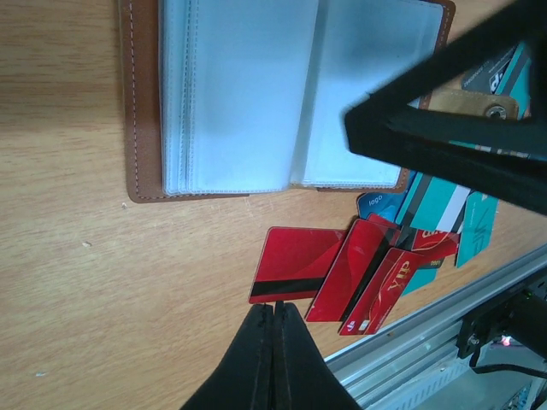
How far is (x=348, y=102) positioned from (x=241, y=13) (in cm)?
6.8

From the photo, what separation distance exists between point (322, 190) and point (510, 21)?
0.132 metres

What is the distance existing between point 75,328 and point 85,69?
0.391 ft

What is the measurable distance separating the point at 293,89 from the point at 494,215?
0.918 feet

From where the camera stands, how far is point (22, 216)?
0.132 meters

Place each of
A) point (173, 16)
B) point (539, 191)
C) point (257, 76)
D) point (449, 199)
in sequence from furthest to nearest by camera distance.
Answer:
1. point (449, 199)
2. point (257, 76)
3. point (173, 16)
4. point (539, 191)

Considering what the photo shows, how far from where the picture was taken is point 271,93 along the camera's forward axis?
0.484ft

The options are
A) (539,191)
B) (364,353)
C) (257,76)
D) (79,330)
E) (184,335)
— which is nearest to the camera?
(539,191)

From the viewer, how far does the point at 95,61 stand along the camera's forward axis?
12.3 cm

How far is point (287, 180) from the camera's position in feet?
0.566

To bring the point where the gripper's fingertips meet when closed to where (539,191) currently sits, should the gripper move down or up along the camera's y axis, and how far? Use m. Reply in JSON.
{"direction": "up", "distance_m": 0.037}

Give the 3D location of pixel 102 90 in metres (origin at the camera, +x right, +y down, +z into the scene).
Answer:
(-0.065, -0.043, 0.128)

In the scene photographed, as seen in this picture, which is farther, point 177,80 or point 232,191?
point 232,191

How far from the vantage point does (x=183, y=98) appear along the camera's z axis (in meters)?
0.133

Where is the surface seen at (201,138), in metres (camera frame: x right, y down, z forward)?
(-0.030, -0.027, 0.143)

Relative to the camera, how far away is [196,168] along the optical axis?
14.7 centimetres

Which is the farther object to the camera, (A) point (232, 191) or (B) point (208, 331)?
(B) point (208, 331)

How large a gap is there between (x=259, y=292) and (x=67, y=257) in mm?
110

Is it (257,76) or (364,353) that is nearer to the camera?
(257,76)

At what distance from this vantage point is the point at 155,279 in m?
0.172

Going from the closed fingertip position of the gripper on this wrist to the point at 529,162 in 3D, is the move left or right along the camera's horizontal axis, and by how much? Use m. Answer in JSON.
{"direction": "right", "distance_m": 0.071}

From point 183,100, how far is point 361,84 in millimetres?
89

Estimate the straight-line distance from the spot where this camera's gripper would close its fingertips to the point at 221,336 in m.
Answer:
0.129

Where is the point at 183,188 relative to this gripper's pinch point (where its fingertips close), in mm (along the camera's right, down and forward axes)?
(-40, -40, 54)

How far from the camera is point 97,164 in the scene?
0.137m

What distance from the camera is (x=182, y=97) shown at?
0.133m

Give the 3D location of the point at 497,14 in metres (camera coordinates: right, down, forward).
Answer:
(0.054, -0.045, 0.079)
